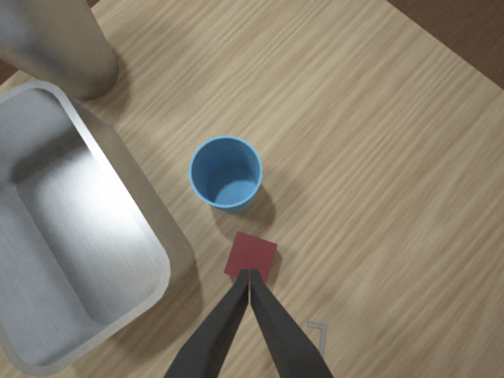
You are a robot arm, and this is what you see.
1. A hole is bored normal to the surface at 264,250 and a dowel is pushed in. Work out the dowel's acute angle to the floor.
90 deg
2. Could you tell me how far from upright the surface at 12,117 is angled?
0 deg
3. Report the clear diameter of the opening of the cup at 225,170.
4.7 cm
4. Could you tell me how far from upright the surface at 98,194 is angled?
90 deg
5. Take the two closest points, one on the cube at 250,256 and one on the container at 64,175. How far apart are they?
2.9 cm
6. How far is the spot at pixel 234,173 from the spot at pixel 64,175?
15.3 cm
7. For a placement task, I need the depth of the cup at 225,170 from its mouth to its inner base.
6.1 cm
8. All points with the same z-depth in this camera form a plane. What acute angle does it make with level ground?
9 deg
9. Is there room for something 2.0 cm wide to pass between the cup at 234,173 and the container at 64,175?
yes
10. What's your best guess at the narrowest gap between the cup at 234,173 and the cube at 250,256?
1.6 cm
